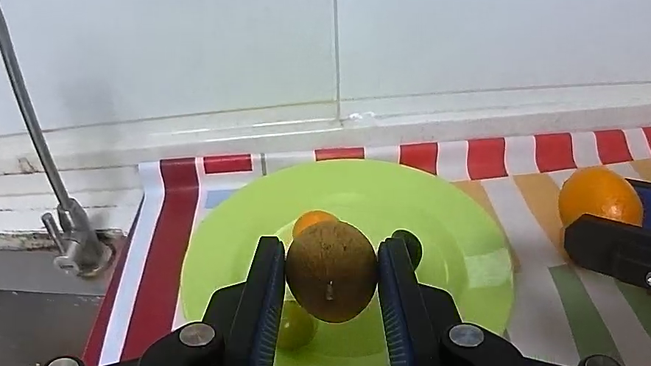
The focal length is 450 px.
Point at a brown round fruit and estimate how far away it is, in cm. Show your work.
Pixel: (329, 258)
Edges: (298, 236), (367, 305)
Size in the image = √((367 - 298)² + (305 - 236)²) = 98 px
Physical size ≈ 2.6 cm
Distance from the camera = focal length × physical size / size in the image = 450 × 2.6 / 98 = 11.9 cm
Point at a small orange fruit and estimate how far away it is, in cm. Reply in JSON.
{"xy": [599, 192], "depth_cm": 13.6}
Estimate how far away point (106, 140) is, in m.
0.371
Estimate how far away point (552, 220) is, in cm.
33.3
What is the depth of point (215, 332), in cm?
7.7
